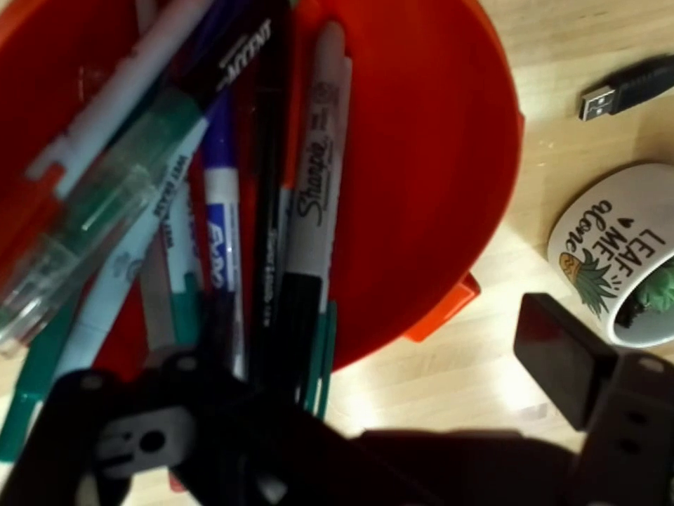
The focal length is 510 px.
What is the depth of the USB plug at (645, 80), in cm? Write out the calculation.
Physical span: about 1.7 cm
Opposite edges: (638, 62), (653, 98)
Span in the image = sqrt((653 - 638)^2 + (98 - 62)^2) = 39 px
Distance = focal length * physical span / span in the image = 510 * 1.7 / 39 = 22.2 cm
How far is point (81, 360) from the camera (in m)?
0.13
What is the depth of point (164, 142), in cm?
13.0
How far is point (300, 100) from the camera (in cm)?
16.1
